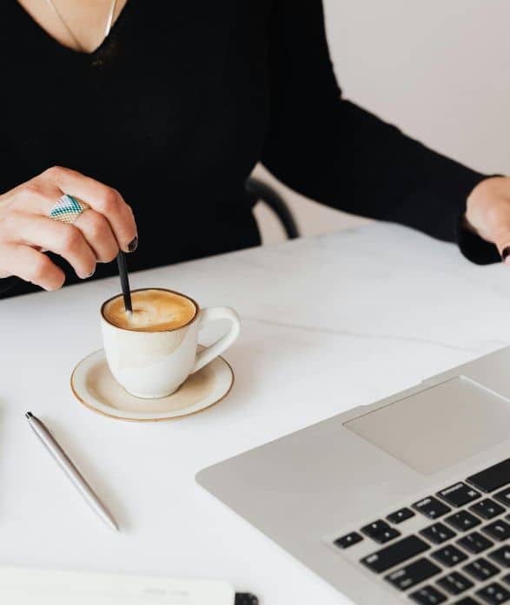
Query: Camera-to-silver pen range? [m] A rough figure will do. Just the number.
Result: 0.87
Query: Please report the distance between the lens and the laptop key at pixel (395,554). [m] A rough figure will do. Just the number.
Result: 0.78
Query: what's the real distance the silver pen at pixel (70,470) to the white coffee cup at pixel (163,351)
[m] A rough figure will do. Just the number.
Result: 0.11
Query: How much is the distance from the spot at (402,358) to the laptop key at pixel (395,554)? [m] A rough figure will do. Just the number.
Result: 0.27
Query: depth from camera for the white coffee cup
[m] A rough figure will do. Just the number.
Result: 0.92
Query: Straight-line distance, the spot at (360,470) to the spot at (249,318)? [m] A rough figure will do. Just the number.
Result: 0.26
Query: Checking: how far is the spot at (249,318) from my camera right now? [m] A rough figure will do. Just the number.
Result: 1.09
